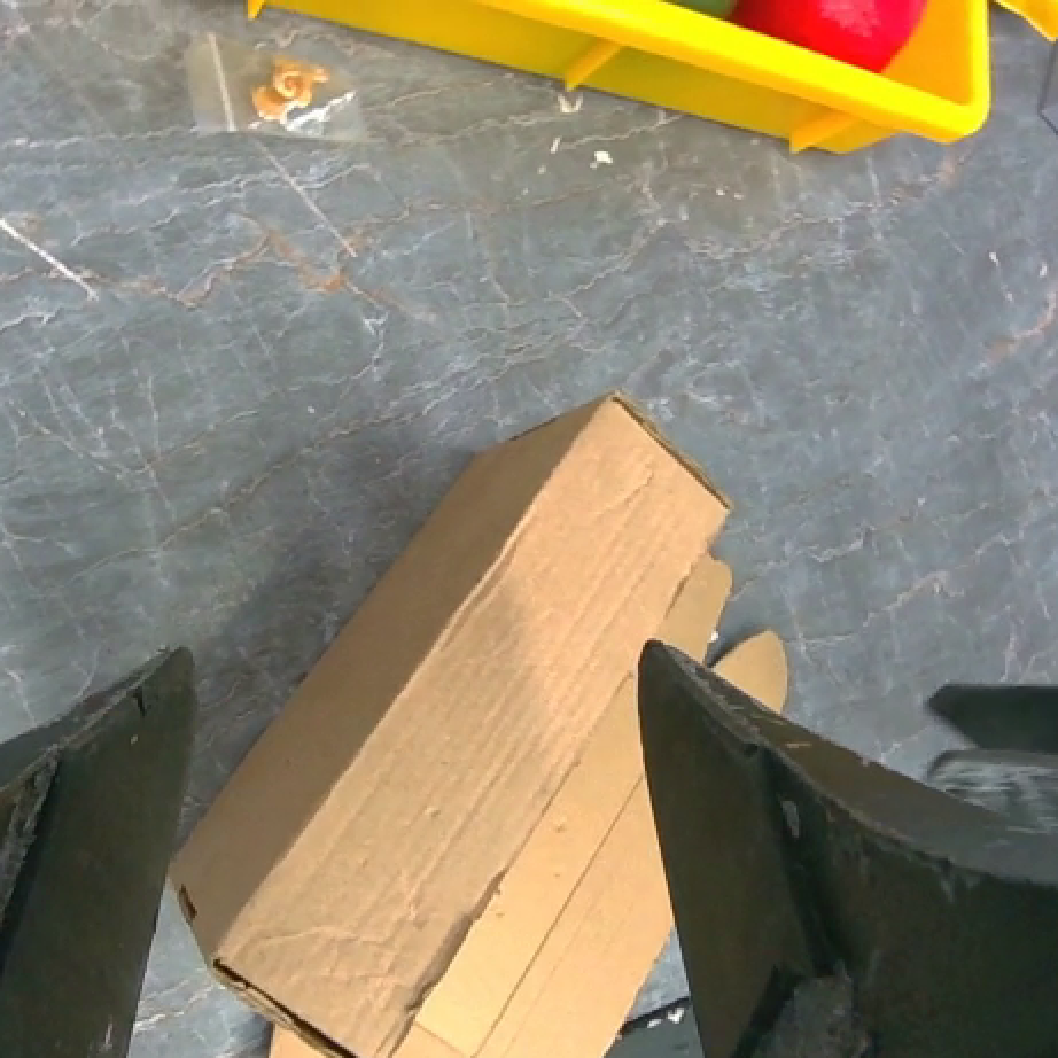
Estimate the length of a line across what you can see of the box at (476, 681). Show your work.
True size ≈ 17.9 cm
Endpoints: (254, 1004), (653, 427)
Size in pixels = √((653 - 254)² + (1004 - 427)²) = 702 px
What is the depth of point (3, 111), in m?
0.262
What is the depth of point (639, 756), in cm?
36.5
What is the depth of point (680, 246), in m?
0.381
